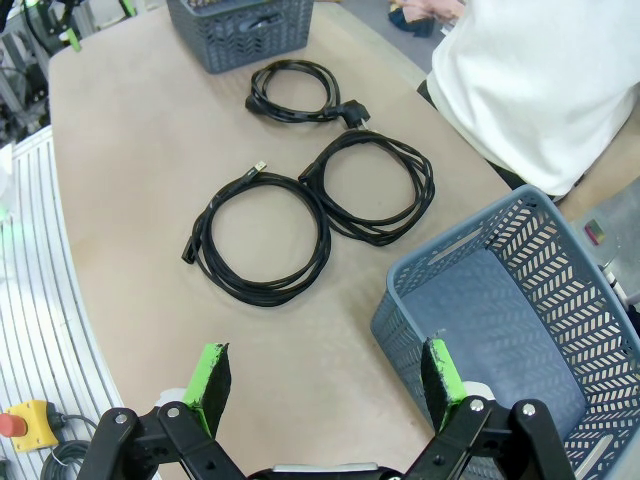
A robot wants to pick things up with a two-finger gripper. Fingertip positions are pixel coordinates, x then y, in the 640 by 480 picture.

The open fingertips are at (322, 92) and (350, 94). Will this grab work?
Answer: Yes

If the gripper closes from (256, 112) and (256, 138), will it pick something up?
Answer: No

